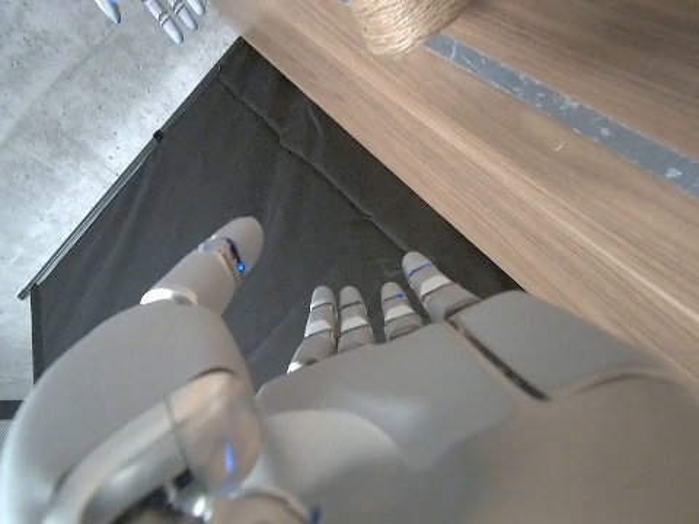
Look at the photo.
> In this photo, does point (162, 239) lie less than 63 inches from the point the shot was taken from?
Yes.
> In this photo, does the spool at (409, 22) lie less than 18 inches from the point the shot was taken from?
Yes.
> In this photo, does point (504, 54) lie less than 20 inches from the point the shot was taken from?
Yes.
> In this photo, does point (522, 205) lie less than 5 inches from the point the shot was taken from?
No.
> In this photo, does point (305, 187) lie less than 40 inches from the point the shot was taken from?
Yes.
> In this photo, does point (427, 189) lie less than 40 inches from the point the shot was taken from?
Yes.
